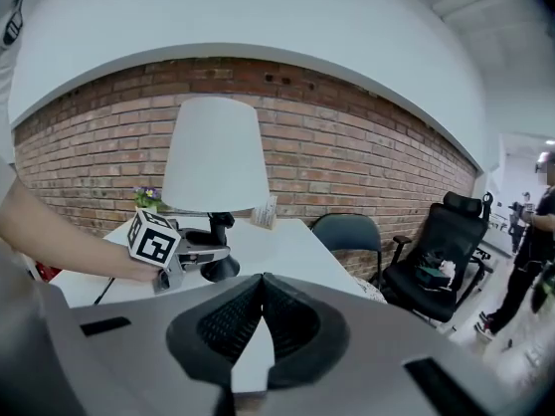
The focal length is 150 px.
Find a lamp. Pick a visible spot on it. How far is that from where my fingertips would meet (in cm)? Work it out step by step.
Where the fingertips would meet: pixel (256, 270), depth ≈ 10.7 cm
Lamp: pixel (216, 174), depth ≈ 21.0 cm
Ahead = object depth - fingertip depth = 21.0 - 10.7 = 10.3 cm
Right of the fingertips ≈ -6.5 cm
Down from the fingertips ≈ -8.9 cm
Straight-line distance = √(ahead² + right² + down²) = √(10.3² + (-6.5)² + (-8.9)²) = 15.1 cm
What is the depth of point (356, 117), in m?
0.626
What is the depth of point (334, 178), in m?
0.699
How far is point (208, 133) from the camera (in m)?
0.201
